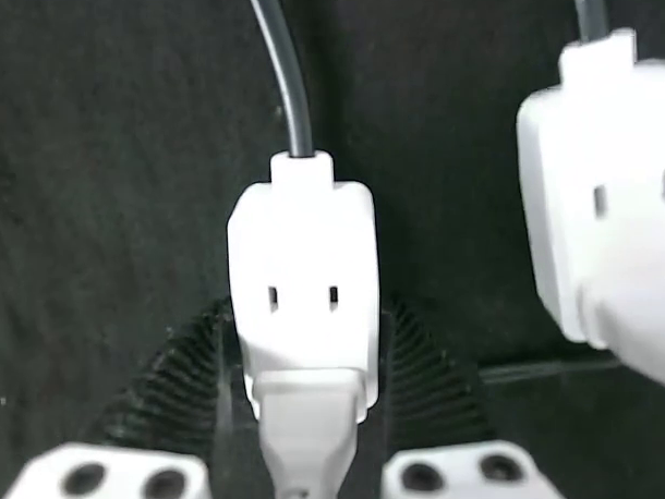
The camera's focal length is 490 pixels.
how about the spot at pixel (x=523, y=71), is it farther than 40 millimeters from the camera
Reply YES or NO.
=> YES
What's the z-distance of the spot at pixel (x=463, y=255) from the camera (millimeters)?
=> 118 millimeters or so.
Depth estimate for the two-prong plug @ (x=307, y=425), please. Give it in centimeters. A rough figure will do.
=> Around 10 centimeters.
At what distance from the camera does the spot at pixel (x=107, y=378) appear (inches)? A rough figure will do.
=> Depth: 5 inches.
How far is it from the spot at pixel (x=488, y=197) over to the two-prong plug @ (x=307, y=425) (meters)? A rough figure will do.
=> I get 0.06 meters.
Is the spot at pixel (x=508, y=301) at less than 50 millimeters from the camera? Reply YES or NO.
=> NO
